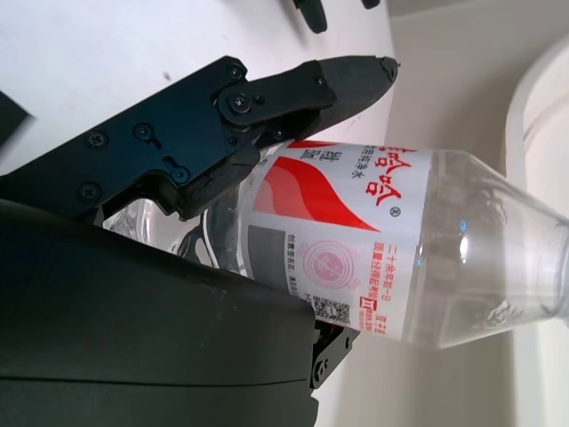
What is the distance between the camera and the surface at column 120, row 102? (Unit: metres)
around 0.192 metres
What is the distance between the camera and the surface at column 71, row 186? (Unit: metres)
around 0.065 metres
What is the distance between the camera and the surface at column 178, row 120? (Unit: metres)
around 0.076 metres
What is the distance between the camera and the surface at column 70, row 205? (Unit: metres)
around 0.065 metres
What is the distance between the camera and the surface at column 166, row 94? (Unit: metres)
around 0.076 metres
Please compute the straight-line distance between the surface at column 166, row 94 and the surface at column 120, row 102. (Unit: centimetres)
around 13.9 centimetres
